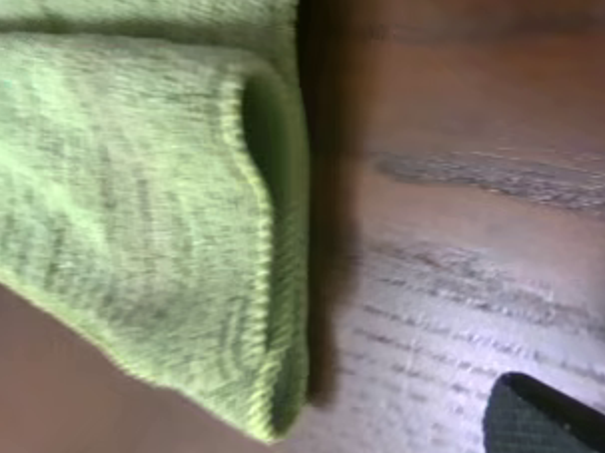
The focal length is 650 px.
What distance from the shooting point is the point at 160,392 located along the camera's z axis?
0.203 metres

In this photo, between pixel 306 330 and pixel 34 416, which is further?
pixel 34 416

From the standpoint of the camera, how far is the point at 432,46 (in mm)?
121

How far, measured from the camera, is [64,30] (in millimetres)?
189

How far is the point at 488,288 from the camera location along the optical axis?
4.94 inches

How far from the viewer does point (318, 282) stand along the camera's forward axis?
151 millimetres

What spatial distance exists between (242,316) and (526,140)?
0.228 ft

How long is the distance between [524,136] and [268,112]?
0.048m

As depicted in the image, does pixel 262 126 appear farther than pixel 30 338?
No

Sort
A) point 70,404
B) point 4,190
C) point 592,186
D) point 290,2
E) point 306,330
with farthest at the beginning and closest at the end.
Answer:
1. point 70,404
2. point 4,190
3. point 306,330
4. point 290,2
5. point 592,186

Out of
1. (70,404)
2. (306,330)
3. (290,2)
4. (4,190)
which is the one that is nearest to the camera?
(290,2)

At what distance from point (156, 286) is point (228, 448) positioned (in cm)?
5.1

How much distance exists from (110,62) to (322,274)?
74mm

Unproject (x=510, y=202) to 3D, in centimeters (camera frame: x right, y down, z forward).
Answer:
(3.4, -0.4, 11.9)

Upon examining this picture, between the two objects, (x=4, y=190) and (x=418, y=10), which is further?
(x=4, y=190)

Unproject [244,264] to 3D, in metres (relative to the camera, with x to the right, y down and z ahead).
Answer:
(-0.014, 0.009, 0.148)

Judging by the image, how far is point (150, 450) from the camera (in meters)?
0.214

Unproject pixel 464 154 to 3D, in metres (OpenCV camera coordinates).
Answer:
(0.028, -0.013, 0.122)

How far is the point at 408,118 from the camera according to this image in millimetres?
128

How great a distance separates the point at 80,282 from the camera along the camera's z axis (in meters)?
0.192

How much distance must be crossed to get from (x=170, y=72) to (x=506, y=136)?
0.070 meters

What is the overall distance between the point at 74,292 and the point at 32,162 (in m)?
0.046

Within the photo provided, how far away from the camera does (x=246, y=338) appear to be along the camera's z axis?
149 mm
